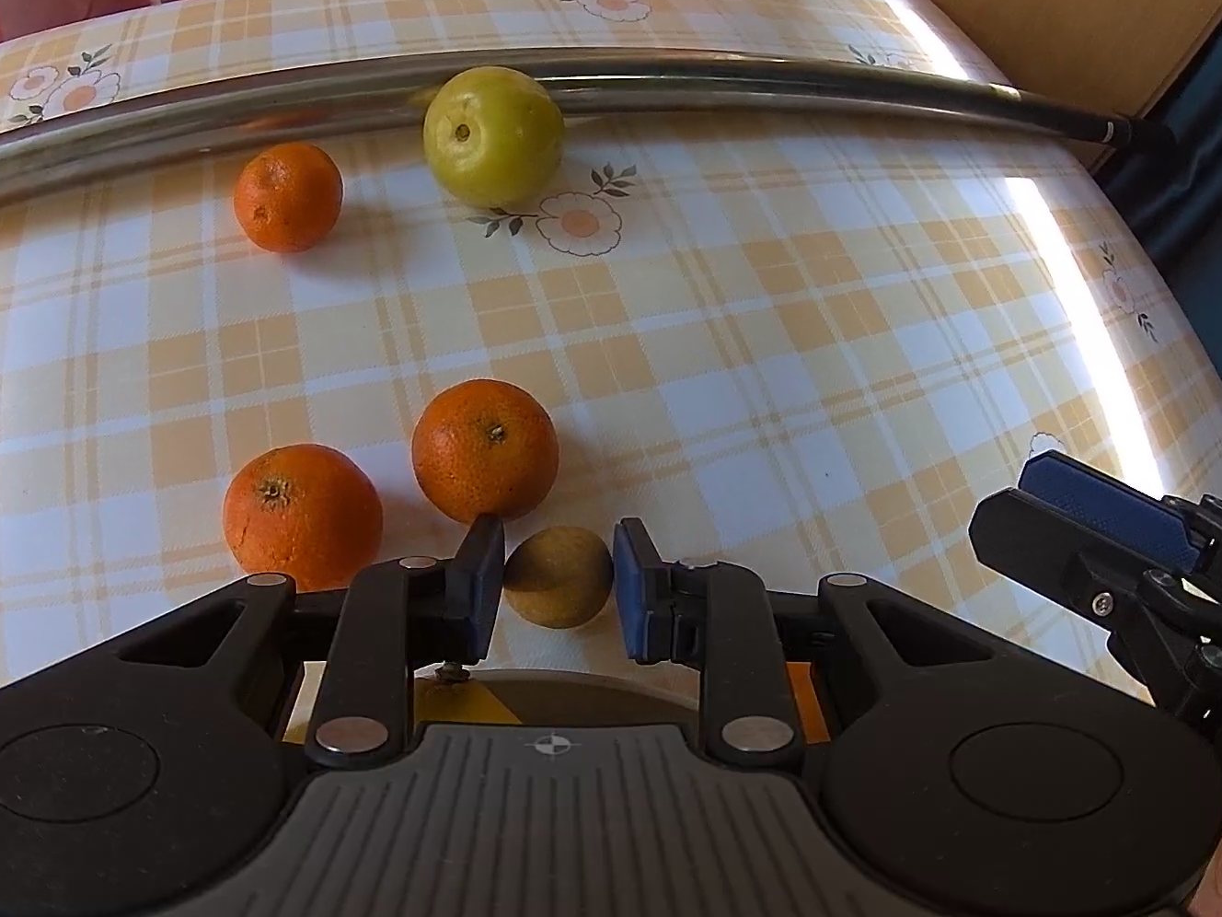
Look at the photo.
Operator: Does the green fruit at (492, 126) fit in 110 millimeters of space side to side? Answer yes or no.
Robot: yes
Operator: What is the direct line distance between the small orange at (288, 192) and the green fruit at (492, 126)? I need it in mm. Answer in a sentence.
Robot: The distance of the small orange at (288, 192) from the green fruit at (492, 126) is about 66 millimeters.
Operator: What distance is the small orange at (288, 192) from the camera at? I need it in mm. Answer in a sentence.
Robot: The distance from the camera to the small orange at (288, 192) is 194 millimeters.
